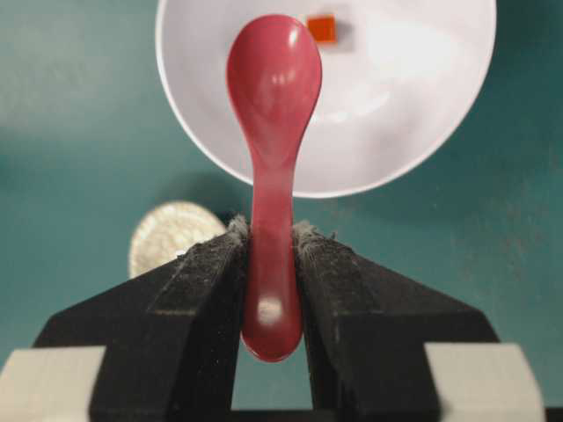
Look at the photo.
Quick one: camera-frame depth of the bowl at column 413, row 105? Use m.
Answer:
0.288
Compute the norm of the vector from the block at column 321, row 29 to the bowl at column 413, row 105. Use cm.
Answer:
6.3
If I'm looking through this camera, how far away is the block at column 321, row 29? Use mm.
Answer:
300
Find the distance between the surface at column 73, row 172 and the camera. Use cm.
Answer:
36.0
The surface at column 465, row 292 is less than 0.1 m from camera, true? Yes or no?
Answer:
no
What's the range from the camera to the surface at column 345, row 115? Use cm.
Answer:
31.4
